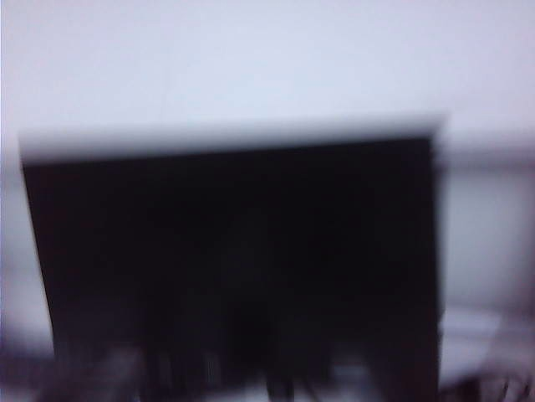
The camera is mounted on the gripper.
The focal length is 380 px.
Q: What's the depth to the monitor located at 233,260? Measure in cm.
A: 44.4
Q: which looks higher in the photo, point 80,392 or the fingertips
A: the fingertips
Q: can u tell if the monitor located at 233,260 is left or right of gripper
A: left
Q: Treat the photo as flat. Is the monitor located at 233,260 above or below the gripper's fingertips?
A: above
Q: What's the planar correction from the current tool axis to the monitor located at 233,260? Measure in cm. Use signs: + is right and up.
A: -4.2, -21.0
